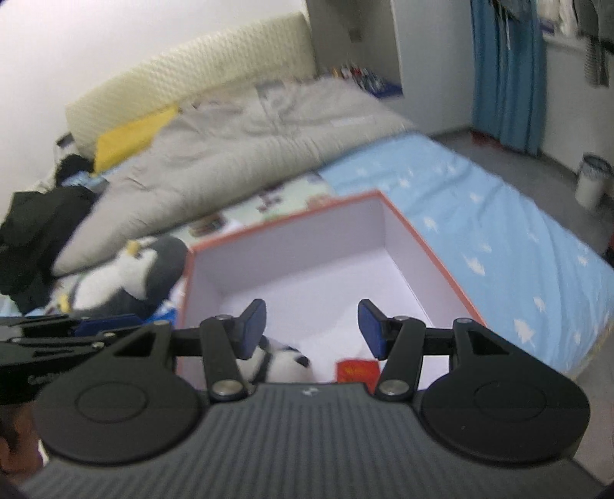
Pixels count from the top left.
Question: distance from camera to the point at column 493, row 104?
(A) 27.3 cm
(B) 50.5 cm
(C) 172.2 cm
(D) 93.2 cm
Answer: (C)

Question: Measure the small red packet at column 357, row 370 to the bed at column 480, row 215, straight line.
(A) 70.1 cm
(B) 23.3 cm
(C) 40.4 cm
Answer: (C)

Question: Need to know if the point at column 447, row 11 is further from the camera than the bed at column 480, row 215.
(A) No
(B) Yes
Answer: (B)

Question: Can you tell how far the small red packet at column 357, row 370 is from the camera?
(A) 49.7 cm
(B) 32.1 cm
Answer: (B)

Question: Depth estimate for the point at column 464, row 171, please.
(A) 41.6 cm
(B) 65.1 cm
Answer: (B)

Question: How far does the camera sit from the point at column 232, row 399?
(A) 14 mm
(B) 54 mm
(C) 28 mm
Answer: (B)

